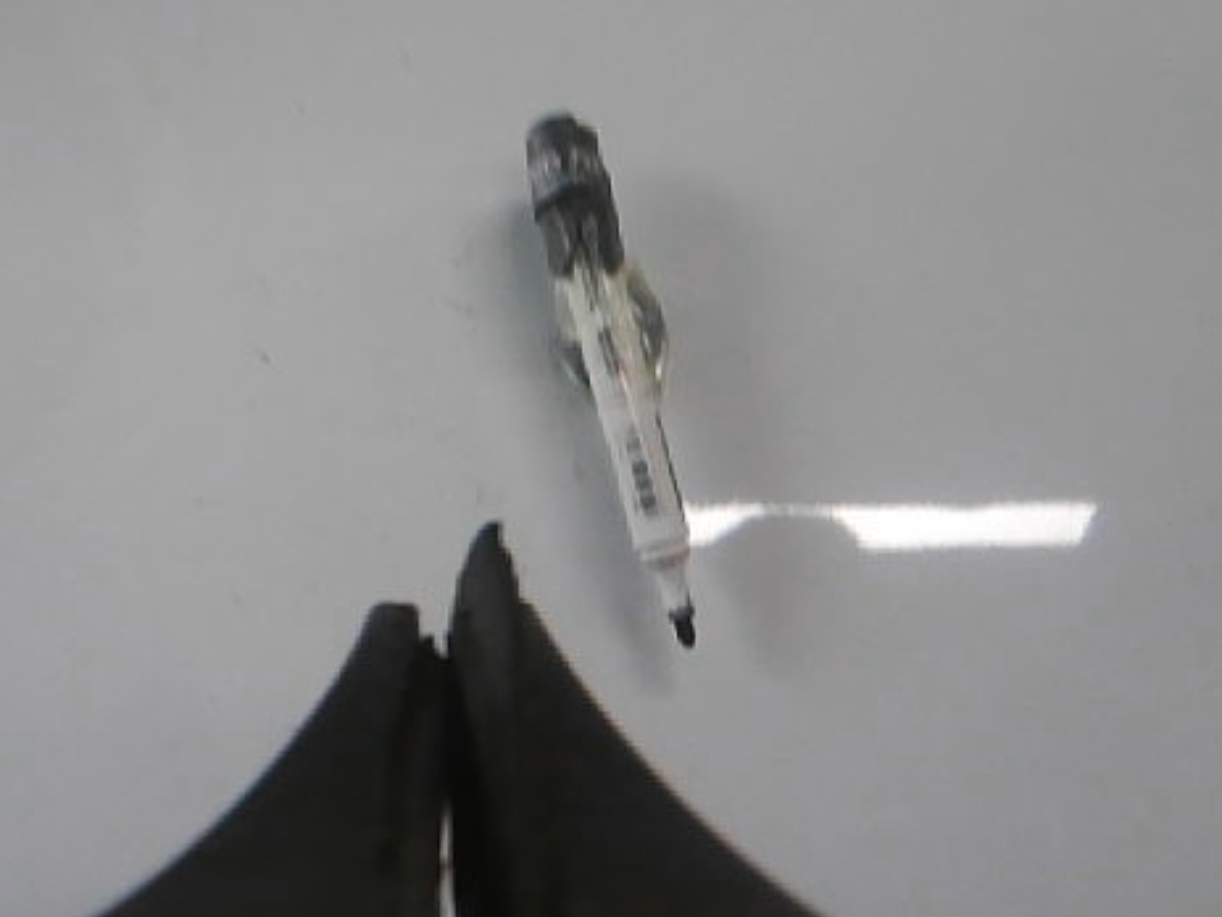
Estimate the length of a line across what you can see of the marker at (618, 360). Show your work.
True size ≈ 13.8 cm
Endpoints: (564, 116), (680, 641)
Size in pixels = sqrt((680 - 564)^2 + (641 - 116)^2) = 538 px
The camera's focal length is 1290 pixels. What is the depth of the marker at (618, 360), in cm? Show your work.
Depth = focal length * true size / size in pixels = 1290 * 13.8 / 538 = 33.1 cm
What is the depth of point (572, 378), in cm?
35.2
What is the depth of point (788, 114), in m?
0.36
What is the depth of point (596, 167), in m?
0.34
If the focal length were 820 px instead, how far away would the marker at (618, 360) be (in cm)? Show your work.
Depth = focal length * true size / size in pixels = 820 * 13.8 / 538 = 21.0 cm
